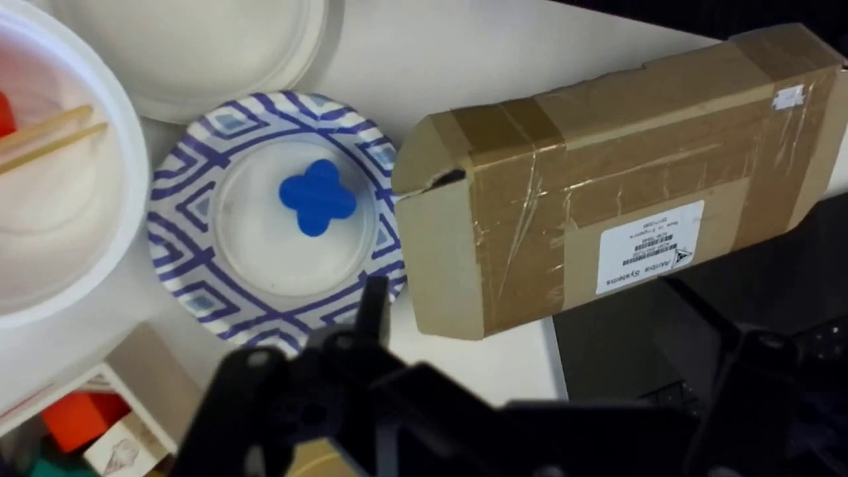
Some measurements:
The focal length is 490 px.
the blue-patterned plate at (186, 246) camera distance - 277 millimeters
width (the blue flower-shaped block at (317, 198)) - 31 millimeters
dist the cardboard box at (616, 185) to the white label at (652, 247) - 65 millimeters
